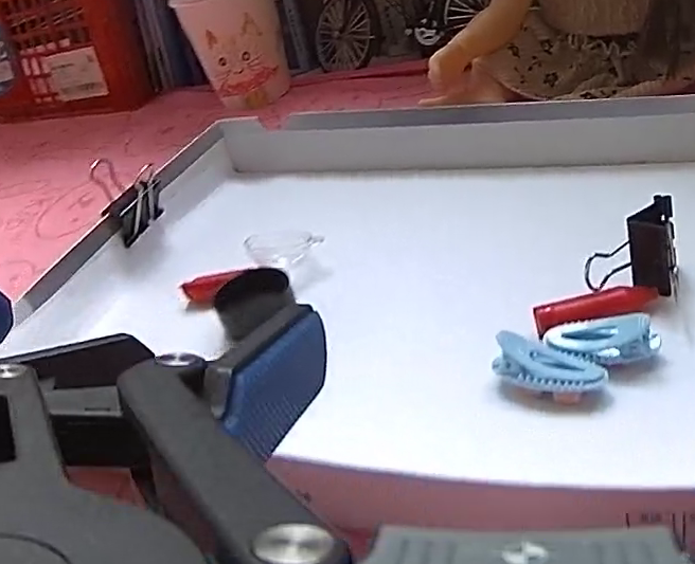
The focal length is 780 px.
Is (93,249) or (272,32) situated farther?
(272,32)

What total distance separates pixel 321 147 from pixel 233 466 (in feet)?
1.19

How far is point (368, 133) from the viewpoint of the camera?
41.2cm

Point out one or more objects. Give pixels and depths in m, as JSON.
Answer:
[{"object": "black binder clip", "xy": [649, 255], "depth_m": 0.268}]

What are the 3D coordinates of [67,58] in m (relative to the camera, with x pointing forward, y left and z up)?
(0.637, 0.249, 0.179)

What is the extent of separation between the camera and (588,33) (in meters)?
0.42

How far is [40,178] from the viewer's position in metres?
0.55

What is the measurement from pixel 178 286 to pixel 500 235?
0.500 ft

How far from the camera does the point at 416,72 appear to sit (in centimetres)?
52.9

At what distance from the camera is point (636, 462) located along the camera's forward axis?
0.22m

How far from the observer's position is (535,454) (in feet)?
0.78

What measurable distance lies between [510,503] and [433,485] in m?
0.02

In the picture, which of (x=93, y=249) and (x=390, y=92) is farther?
(x=390, y=92)

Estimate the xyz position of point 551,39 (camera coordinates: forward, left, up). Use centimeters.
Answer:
(44.3, -12.0, 14.4)

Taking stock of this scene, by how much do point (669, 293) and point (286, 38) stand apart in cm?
41.1

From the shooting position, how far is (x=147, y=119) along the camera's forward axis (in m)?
0.60

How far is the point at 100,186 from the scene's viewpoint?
0.51m

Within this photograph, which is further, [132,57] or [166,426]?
[132,57]
